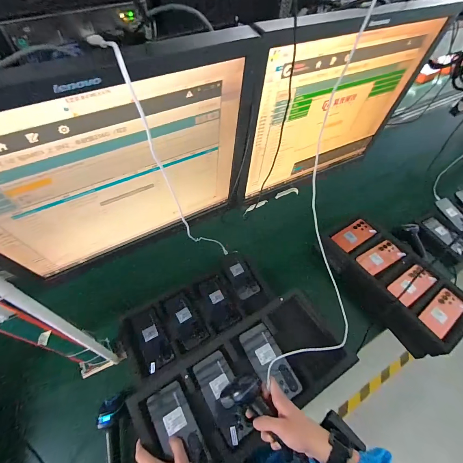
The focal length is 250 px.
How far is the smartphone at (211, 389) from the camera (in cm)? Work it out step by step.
Edges: (205, 357), (244, 437)
True size across the view: about 19.4 cm
Apparent size = sqrt((244 - 205)^2 + (437 - 357)^2) = 89 px
Distance from the camera = focal length * true size / apparent size = 250 * 19.4 / 89 = 54.5 cm
